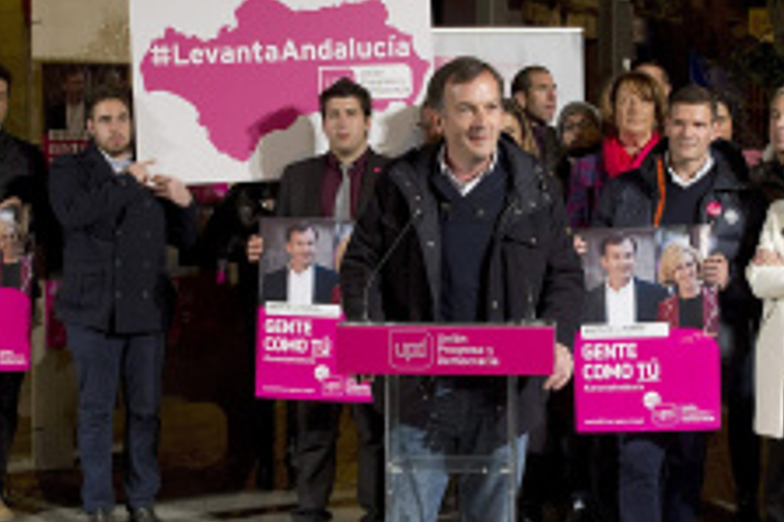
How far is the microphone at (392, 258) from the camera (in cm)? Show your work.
Opposite edges: (386, 192), (386, 323)
Real span across the line of sight ≈ 38.7 cm
Apparent span = 323 - 192 = 131 px
Focal length ≈ 1720 px
Depth = focal length * real span / apparent span = 1720 * 38.7 / 131 = 508.1 cm
